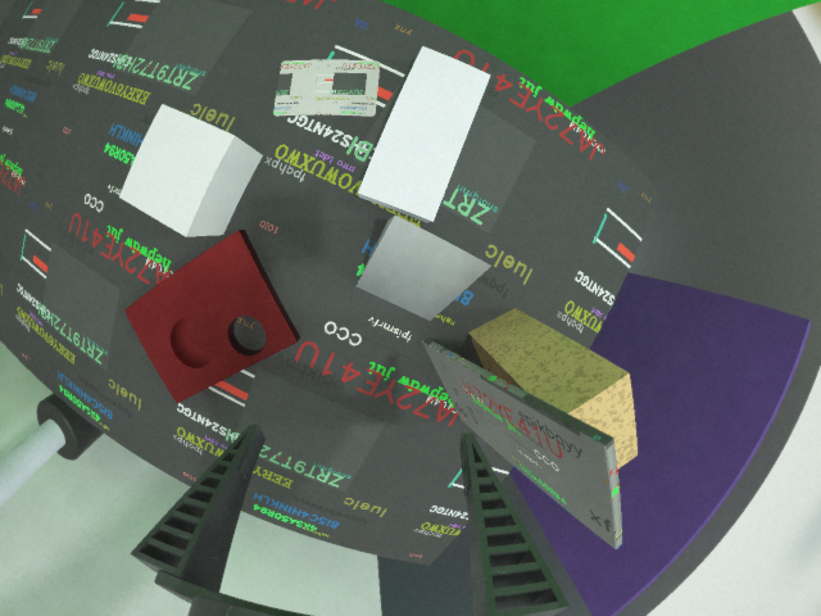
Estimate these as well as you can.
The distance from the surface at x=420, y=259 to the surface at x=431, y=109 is 11.6 cm.
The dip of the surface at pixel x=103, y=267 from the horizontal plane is 0°.
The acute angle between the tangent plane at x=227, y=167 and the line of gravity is 0°.
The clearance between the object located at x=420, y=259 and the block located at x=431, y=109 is 0.9 cm.
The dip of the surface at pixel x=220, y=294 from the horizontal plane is 0°.
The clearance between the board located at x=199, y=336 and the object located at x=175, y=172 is 0.6 cm.
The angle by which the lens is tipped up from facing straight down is 14°.
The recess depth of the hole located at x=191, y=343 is 0.9 cm.
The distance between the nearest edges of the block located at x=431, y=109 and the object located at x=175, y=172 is 8.9 cm.
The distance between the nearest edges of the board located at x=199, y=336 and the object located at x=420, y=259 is 6.3 cm.
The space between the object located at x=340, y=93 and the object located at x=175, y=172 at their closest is 3.5 cm.
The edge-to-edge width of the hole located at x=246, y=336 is 3.5 cm.
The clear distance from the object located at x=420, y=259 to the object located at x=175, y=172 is 11.9 cm.
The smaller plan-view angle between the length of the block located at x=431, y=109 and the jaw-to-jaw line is 68°.
